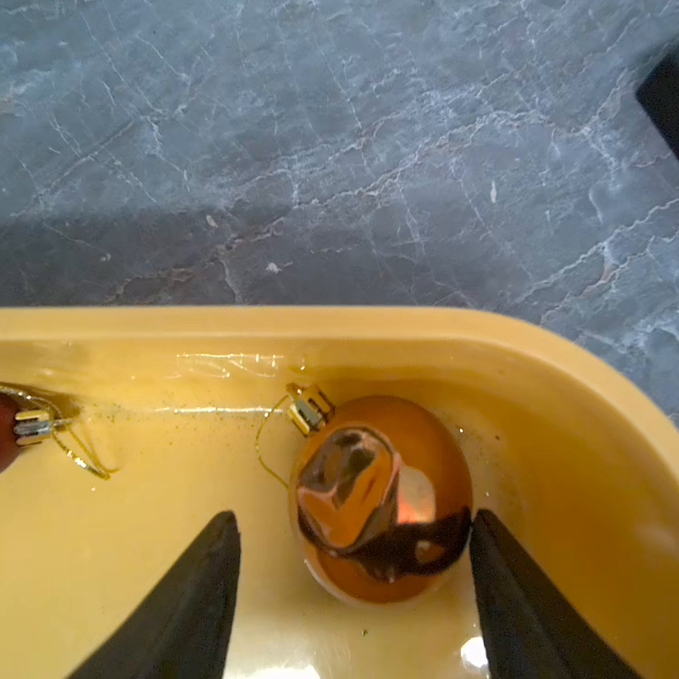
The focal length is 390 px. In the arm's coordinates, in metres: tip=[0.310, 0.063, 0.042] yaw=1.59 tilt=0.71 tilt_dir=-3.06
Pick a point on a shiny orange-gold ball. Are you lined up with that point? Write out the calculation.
Shiny orange-gold ball: at (382, 495)
Going straight down, the gripper lands at: (378, 545)
Error right in the image ≈ 0.001 m
Error up in the image ≈ 0.013 m
Image right, in the arm's axes = (cos(yaw), sin(yaw)) = (cos(1.59), sin(1.59)) = (-0.019, 1.000)
Image up, in the arm's axes = (-sin(yaw), cos(yaw)) = (-1.000, -0.019)
Move = error right · image right + error up · image up = 0.001 · (-0.019, 1.000) + 0.013 · (-1.000, -0.019) = (-0.013, 0.001) m
New position = tip + move = (0.310, 0.063) + (-0.013, 0.001) = (0.297, 0.064) m
Distance to move = √((-0.013)² + 0.001²) = 0.013 m
Lined up (within 0.02 m)? 0.013 < 0.02, so yes
